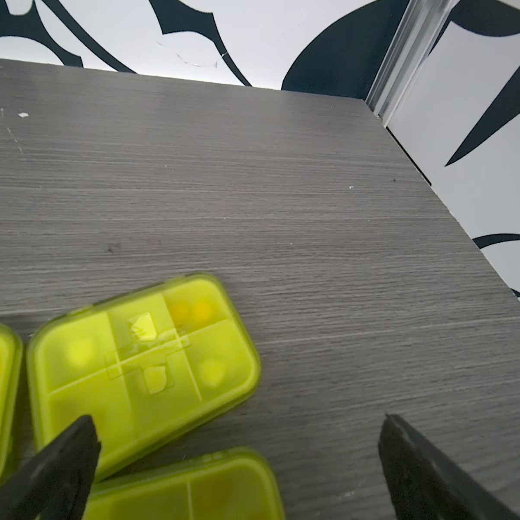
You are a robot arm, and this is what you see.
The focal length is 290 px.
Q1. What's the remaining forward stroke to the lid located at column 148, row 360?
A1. Approx. 0.037 metres

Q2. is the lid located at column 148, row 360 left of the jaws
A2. Yep

